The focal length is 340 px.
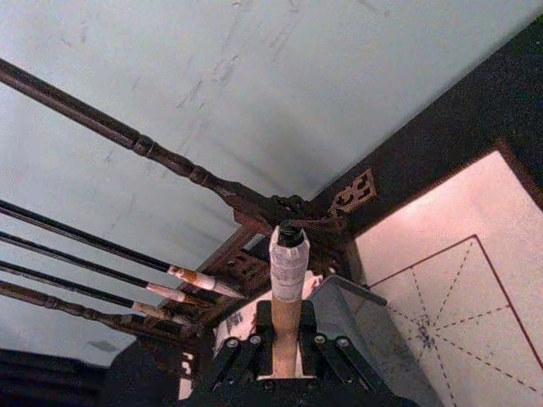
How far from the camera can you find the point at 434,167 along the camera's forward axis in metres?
0.273

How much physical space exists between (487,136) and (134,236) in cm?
43.6

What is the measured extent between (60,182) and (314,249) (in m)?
0.321

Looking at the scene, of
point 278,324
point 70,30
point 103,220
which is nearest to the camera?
point 278,324

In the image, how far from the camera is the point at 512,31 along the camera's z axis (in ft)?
0.882

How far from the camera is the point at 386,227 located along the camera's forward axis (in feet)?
0.941

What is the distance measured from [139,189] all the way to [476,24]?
0.376 m

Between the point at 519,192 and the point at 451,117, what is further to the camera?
the point at 451,117

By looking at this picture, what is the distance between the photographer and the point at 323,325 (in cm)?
21.6

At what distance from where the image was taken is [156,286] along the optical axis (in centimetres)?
31.6

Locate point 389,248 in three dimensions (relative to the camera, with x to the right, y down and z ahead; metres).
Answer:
(0.098, 0.037, 0.275)

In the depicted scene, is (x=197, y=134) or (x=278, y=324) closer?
(x=278, y=324)

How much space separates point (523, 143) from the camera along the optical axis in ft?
0.724

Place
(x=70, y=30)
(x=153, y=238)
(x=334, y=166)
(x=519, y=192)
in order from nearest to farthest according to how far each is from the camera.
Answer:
1. (x=519, y=192)
2. (x=70, y=30)
3. (x=334, y=166)
4. (x=153, y=238)

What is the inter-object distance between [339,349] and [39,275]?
282mm

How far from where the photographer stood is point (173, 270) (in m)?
0.290

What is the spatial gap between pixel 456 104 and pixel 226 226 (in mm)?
304

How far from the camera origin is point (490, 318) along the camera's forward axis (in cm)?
19.3

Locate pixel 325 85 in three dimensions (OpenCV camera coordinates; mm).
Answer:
(51, -108, 304)

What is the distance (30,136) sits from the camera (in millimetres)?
347

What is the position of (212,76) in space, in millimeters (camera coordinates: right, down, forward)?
(-51, -114, 298)

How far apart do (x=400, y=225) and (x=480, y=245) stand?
2.62 inches

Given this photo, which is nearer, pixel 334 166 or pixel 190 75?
pixel 190 75
